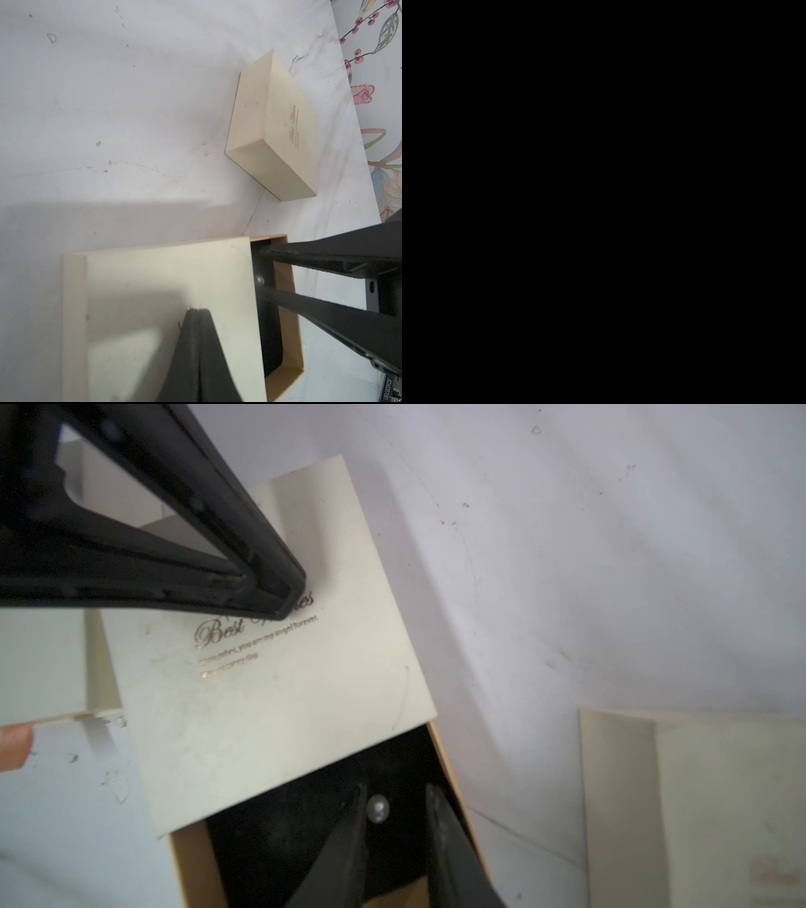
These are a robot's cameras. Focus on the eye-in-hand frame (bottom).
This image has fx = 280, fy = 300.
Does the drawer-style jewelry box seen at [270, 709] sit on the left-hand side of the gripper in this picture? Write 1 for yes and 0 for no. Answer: 1
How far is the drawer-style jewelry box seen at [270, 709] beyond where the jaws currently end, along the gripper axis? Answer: 0.009 m.
